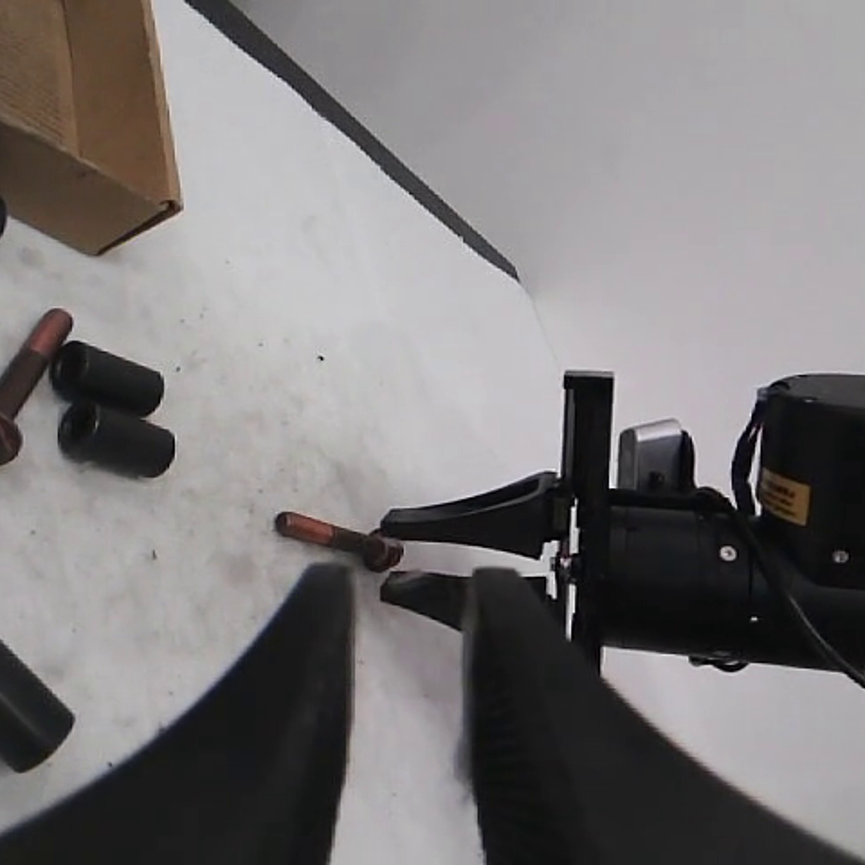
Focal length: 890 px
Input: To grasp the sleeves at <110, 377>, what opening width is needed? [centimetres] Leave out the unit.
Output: 1.6
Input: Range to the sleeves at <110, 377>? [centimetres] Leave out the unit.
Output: 29.0
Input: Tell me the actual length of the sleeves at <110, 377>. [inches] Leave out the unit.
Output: 1.5
